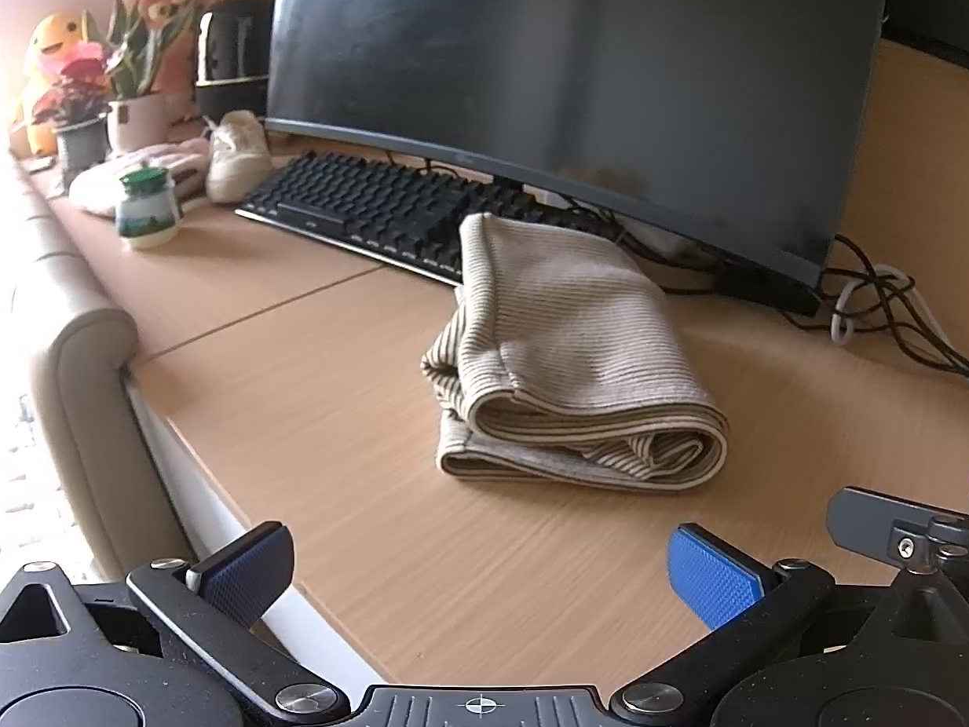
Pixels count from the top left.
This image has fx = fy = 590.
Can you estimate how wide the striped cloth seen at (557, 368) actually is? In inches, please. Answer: 5.3 inches
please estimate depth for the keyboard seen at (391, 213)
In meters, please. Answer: 0.529 meters
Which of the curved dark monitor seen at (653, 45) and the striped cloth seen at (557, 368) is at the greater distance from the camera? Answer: the curved dark monitor
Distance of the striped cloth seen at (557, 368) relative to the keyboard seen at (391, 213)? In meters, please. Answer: 0.305 meters
